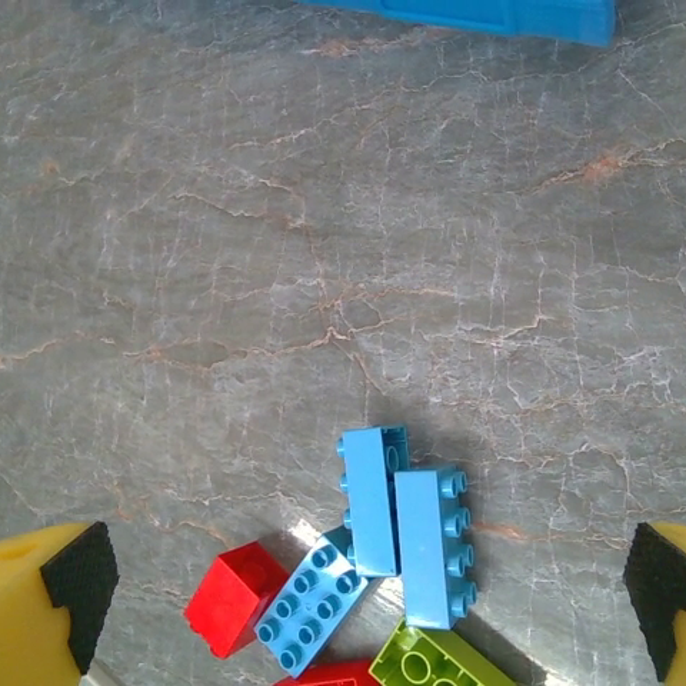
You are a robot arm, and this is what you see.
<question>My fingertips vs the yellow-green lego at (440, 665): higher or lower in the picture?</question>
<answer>higher</answer>
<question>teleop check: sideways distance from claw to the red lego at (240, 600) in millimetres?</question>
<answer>left: 61</answer>
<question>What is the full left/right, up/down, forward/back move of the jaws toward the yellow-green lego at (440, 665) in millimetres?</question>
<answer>right: 31, down: 158 and forward: 84</answer>
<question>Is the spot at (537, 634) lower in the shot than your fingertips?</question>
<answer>yes</answer>
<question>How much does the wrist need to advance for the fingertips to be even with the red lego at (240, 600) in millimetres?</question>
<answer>115</answer>
